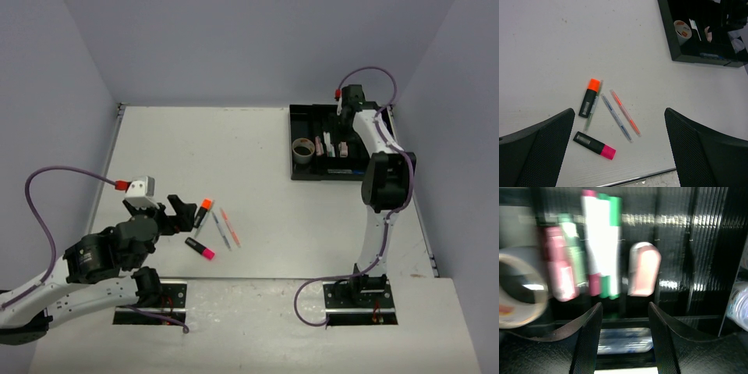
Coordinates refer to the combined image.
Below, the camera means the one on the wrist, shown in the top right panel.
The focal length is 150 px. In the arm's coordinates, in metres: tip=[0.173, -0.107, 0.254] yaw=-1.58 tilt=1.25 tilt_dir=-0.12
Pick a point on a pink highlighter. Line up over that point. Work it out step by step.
Pink highlighter: at (594, 145)
Spot straight below the gripper: (589, 141)
Offset right in the picture ≈ 0.012 m
Offset up in the picture ≈ -0.008 m
Picture right, in the arm's axes = (cos(yaw), sin(yaw)) = (cos(-1.58), sin(-1.58)) = (-0.009, -1.000)
Picture up, in the arm's axes = (-sin(yaw), cos(yaw)) = (1.000, -0.009)
Move = offset right × picture right + offset up × picture up = 0.012 × (-0.009, -1.000) + (-0.008) × (1.000, -0.009) = (-0.008, -0.012) m
New position = tip + move = (0.173, -0.107) + (-0.008, -0.012) = (0.165, -0.119) m
Length of the move = √((-0.008)² + (-0.012)²) = 0.014 m
Lined up before the move (within 0.02 m)? 0.014 < 0.02, so yes
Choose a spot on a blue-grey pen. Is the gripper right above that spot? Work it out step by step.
Blue-grey pen: at (617, 118)
Spot straight below the gripper: (589, 141)
Offset right in the picture ≈ 0.069 m
Offset up in the picture ≈ 0.062 m
Picture right, in the arm's axes = (cos(yaw), sin(yaw)) = (cos(-1.58), sin(-1.58)) = (-0.009, -1.000)
Picture up, in the arm's axes = (-sin(yaw), cos(yaw)) = (1.000, -0.009)
Move = offset right × picture right + offset up × picture up = 0.069 × (-0.009, -1.000) + 0.062 × (1.000, -0.009) = (0.061, -0.070) m
New position = tip + move = (0.173, -0.107) + (0.061, -0.070) = (0.234, -0.177) m
Length of the move = √(0.061² + (-0.070)²) = 0.093 m
Lined up (within 0.02 m)? 0.093 ≥ 0.02, so no
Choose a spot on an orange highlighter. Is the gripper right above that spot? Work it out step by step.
Orange highlighter: at (589, 97)
Spot straight below the gripper: (589, 141)
Offset right in the picture ≈ -0.010 m
Offset up in the picture ≈ 0.107 m
Picture right, in the arm's axes = (cos(yaw), sin(yaw)) = (cos(-1.58), sin(-1.58)) = (-0.009, -1.000)
Picture up, in the arm's axes = (-sin(yaw), cos(yaw)) = (1.000, -0.009)
Move = offset right × picture right + offset up × picture up = -0.010 × (-0.009, -1.000) + 0.107 × (1.000, -0.009) = (0.107, 0.009) m
New position = tip + move = (0.173, -0.107) + (0.107, 0.009) = (0.280, -0.098) m
Length of the move = √(0.107² + 0.009²) = 0.107 m
Lined up (within 0.02 m)? 0.107 ≥ 0.02, so no
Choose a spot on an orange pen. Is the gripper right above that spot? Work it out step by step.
Orange pen: at (625, 112)
Spot straight below the gripper: (589, 141)
Offset right in the picture ≈ 0.091 m
Offset up in the picture ≈ 0.081 m
Picture right, in the arm's axes = (cos(yaw), sin(yaw)) = (cos(-1.58), sin(-1.58)) = (-0.009, -1.000)
Picture up, in the arm's axes = (-sin(yaw), cos(yaw)) = (1.000, -0.009)
Move = offset right × picture right + offset up × picture up = 0.091 × (-0.009, -1.000) + 0.081 × (1.000, -0.009) = (0.080, -0.092) m
New position = tip + move = (0.173, -0.107) + (0.080, -0.092) = (0.253, -0.199) m
Length of the move = √(0.080² + (-0.092)²) = 0.122 m
Lined up (within 0.02 m)? 0.122 ≥ 0.02, so no
